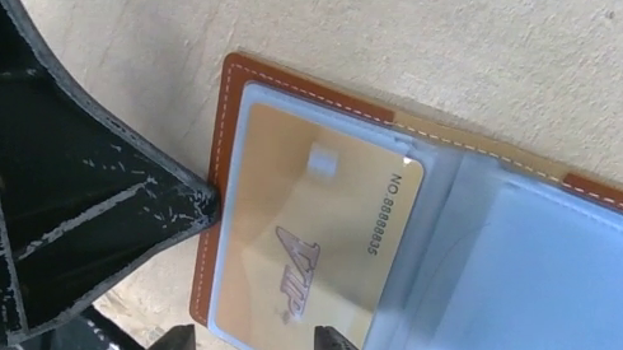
The gold card located at (326, 187) is fixed in place; which horizontal direction should the card holder located at (580, 308) be shifted to reach it? left
Considering only the image's vertical axis, to reach the gold card located at (326, 187), which way does the card holder located at (580, 308) need to move? up
Does pushing the gripper 0.6 in ahead make its fingertips overshoot the gold card located at (326, 187)? no
